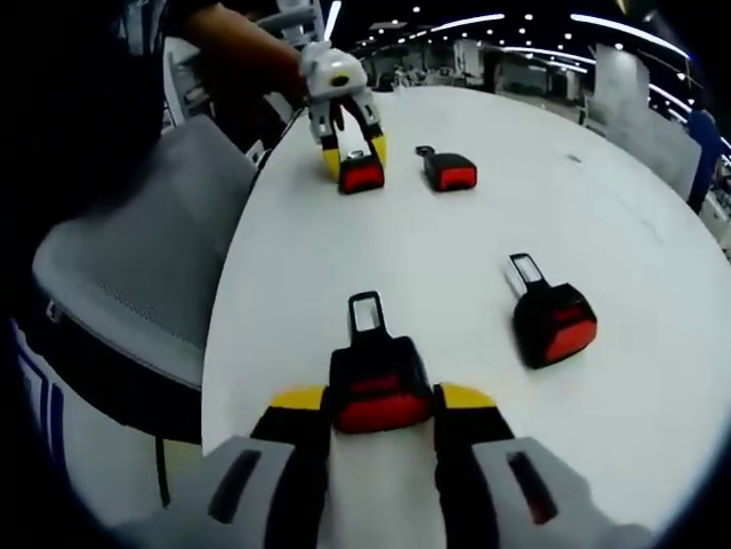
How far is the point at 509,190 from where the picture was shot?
24.3cm

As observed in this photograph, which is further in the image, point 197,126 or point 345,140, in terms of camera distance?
point 345,140

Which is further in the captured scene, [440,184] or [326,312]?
[440,184]

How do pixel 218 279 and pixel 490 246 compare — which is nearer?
pixel 490 246

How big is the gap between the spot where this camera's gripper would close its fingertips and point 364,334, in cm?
3.4

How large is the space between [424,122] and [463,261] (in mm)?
470

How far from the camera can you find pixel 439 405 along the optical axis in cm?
8.9

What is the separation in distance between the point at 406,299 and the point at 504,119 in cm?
66.8

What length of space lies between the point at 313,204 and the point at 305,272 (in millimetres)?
115

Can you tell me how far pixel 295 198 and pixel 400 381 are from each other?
0.898ft

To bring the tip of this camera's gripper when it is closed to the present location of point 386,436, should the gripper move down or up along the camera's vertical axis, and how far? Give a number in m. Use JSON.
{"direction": "down", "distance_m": 0.024}

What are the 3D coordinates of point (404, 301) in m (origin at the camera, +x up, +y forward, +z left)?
(-0.016, 0.168, -0.023)

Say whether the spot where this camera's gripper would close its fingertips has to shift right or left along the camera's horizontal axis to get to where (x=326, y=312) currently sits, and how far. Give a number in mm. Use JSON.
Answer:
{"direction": "left", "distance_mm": 38}

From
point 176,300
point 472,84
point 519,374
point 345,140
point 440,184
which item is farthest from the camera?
point 472,84

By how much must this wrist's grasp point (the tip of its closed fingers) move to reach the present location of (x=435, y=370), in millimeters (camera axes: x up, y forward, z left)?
(8, 7, -34)

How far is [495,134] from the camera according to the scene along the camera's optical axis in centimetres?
39.3

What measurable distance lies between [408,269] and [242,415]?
164mm

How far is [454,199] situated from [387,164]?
0.135 m

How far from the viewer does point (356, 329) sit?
0.145 m

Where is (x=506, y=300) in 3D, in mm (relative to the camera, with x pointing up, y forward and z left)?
(-15, 154, -96)

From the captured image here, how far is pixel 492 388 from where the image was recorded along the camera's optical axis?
118 millimetres

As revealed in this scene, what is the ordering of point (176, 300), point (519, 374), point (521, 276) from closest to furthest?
point (519, 374) < point (521, 276) < point (176, 300)

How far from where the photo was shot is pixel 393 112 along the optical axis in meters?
0.603

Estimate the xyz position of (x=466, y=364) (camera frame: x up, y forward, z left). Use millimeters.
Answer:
(-51, 131, -57)

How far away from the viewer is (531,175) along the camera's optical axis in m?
0.266

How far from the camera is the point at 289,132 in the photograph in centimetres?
66.1

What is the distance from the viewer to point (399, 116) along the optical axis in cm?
56.0
